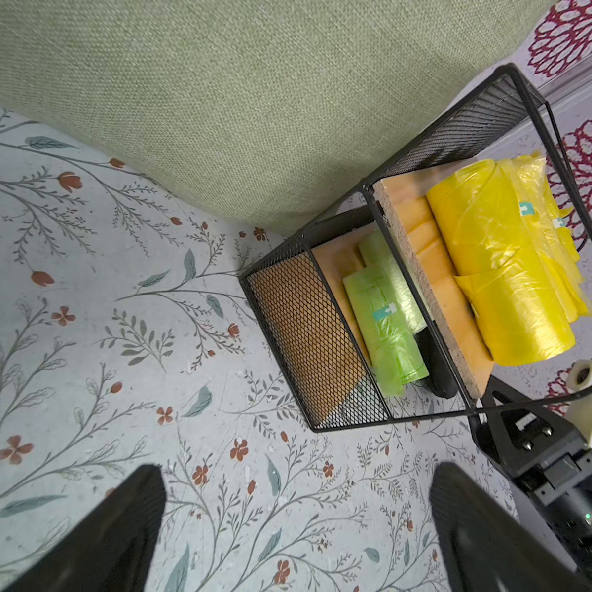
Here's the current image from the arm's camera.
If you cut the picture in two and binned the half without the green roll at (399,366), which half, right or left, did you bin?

left

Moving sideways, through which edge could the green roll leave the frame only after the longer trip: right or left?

left

